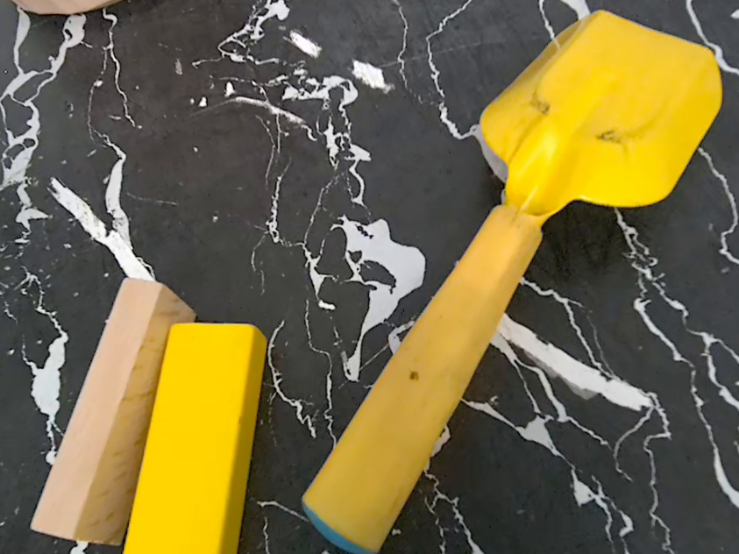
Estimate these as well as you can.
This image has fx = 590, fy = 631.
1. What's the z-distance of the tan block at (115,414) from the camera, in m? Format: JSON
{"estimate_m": 0.179}
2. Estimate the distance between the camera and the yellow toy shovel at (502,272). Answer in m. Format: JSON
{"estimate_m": 0.169}
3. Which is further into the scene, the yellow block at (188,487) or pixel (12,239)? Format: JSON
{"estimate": "pixel (12,239)"}
